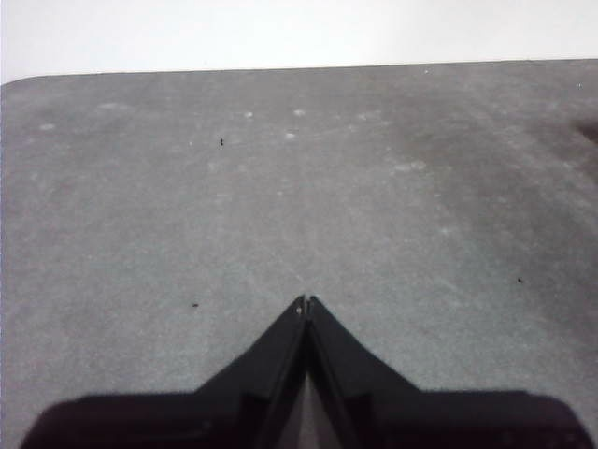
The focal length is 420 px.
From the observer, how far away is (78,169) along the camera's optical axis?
42.3 centimetres

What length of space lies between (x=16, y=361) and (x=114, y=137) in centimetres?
30.4

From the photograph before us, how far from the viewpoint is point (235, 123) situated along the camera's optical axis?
20.27 inches

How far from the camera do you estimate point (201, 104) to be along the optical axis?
0.570m

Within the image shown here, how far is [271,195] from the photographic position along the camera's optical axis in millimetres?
382

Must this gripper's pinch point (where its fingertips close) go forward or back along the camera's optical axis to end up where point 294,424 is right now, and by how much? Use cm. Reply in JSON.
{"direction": "back", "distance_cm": 2.2}

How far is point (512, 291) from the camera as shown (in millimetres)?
285

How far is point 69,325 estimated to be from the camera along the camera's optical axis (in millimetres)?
263

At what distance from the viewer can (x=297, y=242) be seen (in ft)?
1.072

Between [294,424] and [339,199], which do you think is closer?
[294,424]

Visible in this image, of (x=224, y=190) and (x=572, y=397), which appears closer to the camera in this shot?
(x=572, y=397)

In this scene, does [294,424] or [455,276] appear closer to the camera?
[294,424]

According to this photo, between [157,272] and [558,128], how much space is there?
469 millimetres

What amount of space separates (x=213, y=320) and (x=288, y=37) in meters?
0.546

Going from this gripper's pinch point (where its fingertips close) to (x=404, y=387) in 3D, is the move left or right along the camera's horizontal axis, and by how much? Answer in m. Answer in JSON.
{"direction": "right", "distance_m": 0.018}

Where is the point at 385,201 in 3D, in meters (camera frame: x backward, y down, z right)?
(-0.374, -0.021, 0.070)

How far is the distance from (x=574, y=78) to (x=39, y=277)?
0.735 meters

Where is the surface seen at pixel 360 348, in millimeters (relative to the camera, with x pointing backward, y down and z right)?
(-97, 28, 12)

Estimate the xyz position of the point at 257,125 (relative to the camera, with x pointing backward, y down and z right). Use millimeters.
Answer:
(-512, -120, -59)

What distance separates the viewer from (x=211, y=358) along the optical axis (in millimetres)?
242

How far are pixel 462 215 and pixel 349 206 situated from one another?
94 mm

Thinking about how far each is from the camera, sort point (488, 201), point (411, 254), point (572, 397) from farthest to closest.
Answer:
point (488, 201) → point (411, 254) → point (572, 397)

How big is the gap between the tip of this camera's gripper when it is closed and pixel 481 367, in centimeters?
15.2

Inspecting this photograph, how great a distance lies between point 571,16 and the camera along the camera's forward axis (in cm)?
68.9

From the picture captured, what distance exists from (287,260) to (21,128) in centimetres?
40.6

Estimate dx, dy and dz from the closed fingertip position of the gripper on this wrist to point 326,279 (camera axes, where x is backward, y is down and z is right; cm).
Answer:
(-16.2, 1.1, 1.4)

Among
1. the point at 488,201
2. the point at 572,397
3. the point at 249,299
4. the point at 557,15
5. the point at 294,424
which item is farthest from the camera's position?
the point at 557,15
